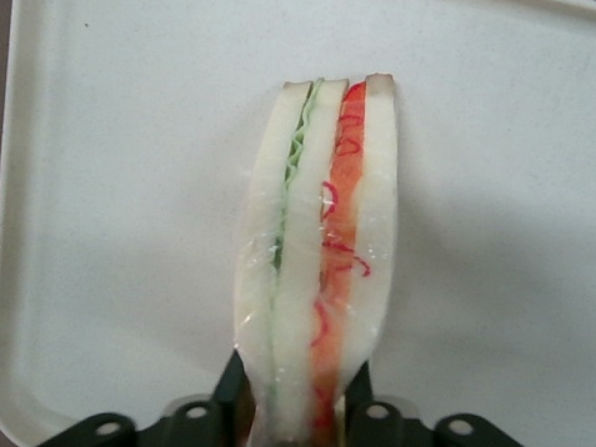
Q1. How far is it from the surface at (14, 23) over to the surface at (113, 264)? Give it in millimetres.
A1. 114 mm

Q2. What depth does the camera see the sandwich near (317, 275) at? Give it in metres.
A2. 0.143 m

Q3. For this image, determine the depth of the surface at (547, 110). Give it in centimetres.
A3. 18.8 cm

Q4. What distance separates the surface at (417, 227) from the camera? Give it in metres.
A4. 0.208 m

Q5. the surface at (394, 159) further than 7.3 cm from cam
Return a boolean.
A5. true

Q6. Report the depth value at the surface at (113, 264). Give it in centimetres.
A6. 24.0 cm

